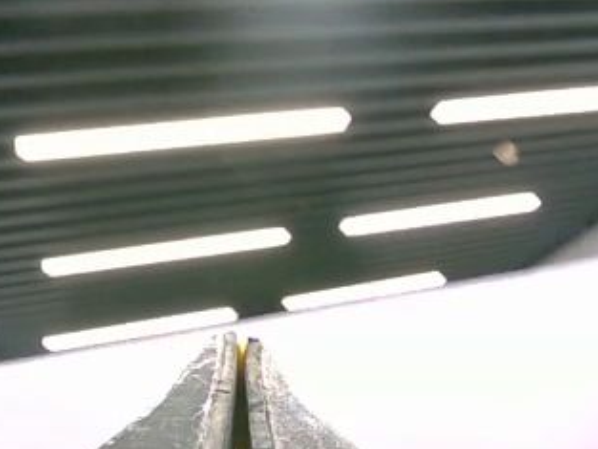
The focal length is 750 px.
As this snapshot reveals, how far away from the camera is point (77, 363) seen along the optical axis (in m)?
0.774

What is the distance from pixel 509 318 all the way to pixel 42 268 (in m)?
2.584

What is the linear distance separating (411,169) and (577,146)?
0.921 m

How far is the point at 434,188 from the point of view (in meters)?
3.663

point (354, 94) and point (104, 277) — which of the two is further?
point (104, 277)

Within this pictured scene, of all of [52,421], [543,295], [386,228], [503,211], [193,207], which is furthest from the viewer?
[503,211]

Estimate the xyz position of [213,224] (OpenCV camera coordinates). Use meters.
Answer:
(-0.382, 0.002, 3.294)

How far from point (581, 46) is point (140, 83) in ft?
5.466

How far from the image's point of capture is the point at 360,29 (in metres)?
2.382

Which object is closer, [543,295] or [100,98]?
[543,295]

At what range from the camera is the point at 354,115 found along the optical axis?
2833 mm

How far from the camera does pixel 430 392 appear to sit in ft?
2.870

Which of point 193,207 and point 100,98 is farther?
point 193,207

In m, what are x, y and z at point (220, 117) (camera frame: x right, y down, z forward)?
(-0.269, -0.360, 2.556)

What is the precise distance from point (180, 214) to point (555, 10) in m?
1.607

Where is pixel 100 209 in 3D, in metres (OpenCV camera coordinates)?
(-0.776, -0.058, 2.884)

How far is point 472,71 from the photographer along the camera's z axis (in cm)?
285.0

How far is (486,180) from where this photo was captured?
375.4 cm

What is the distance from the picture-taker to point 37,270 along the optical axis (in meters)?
3.158

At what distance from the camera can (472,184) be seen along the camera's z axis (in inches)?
147.75

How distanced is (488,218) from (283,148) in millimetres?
1725

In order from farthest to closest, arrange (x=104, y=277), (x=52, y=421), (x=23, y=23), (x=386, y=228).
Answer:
(x=386, y=228) → (x=104, y=277) → (x=23, y=23) → (x=52, y=421)

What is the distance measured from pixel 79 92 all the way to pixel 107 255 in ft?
3.767
